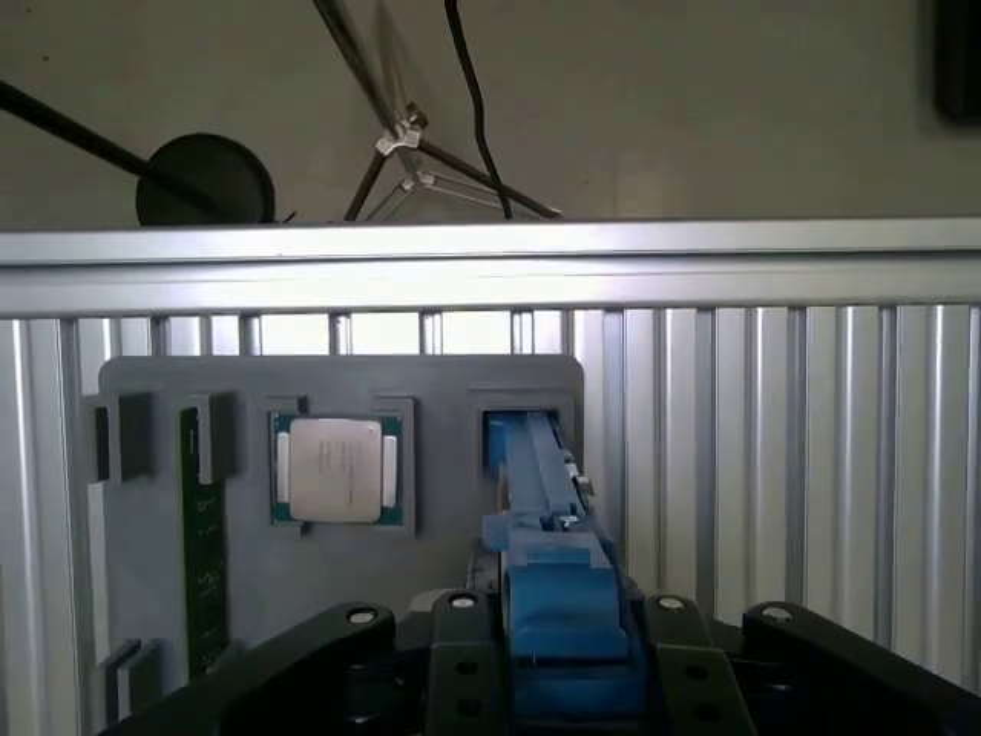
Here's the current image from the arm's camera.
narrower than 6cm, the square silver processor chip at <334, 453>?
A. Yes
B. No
A
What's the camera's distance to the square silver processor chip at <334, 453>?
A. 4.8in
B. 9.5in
B
